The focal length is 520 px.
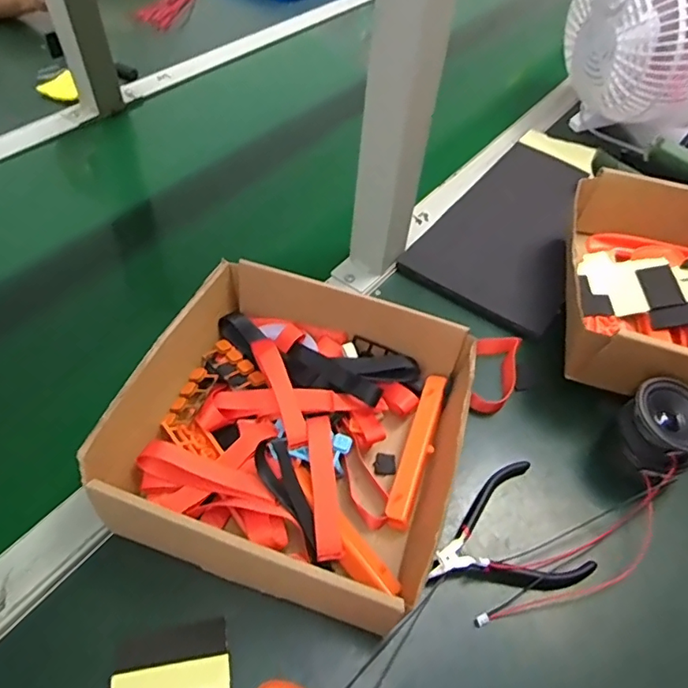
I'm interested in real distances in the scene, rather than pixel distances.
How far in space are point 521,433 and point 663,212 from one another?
0.274 meters

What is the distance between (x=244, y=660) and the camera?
29.8cm

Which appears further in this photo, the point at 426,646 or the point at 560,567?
the point at 560,567

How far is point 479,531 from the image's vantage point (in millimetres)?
355

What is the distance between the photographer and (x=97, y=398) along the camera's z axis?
1.820 ft

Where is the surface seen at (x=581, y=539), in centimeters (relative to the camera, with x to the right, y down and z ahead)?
(16.5, 13.5, 36.0)

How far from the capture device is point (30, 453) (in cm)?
42.6

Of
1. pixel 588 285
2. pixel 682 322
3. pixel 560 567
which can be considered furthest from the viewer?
pixel 588 285

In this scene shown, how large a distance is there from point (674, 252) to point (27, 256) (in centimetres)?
69.7

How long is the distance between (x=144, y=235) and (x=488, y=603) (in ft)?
2.157

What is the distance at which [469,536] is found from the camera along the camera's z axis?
0.351 meters

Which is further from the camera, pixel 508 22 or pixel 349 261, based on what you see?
pixel 508 22

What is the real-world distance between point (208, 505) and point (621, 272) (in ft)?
1.358

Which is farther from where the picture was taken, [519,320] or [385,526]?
[519,320]

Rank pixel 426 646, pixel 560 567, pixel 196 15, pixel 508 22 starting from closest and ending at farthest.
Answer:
pixel 426 646 → pixel 560 567 → pixel 196 15 → pixel 508 22

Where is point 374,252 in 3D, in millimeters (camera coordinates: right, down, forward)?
(29, -88, 494)

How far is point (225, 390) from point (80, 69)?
49.5 centimetres

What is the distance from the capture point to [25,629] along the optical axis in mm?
291

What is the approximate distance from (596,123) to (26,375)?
74.7 centimetres

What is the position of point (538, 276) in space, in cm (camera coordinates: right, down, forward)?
(19.4, -6.7, 52.0)

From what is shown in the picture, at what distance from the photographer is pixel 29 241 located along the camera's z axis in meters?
0.618

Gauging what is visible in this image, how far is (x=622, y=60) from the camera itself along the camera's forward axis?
1.970ft

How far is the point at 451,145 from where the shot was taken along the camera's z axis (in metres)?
1.813
